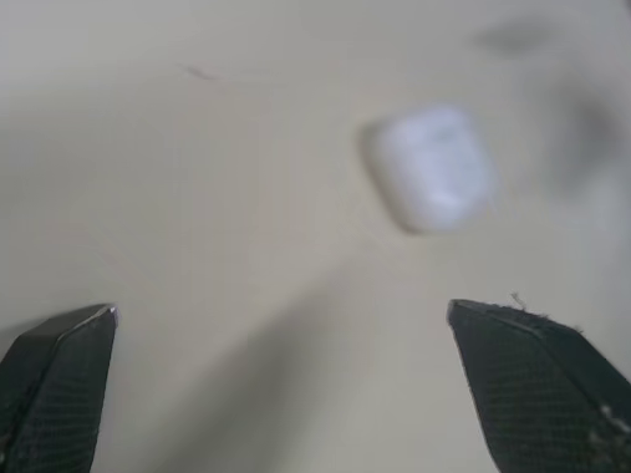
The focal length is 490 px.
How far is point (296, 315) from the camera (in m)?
0.145
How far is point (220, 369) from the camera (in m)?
0.126
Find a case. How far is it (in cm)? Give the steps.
Location: (431, 167)
Endpoints: (405, 114), (459, 227)
Span in pixels = sqrt((459 - 405)^2 + (227 - 114)^2) = 125 px
Actual span: about 4.7 cm
Depth = focal length * actual span / span in pixels = 490 * 4.7 / 125 = 18.4 cm
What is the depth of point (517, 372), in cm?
7.7
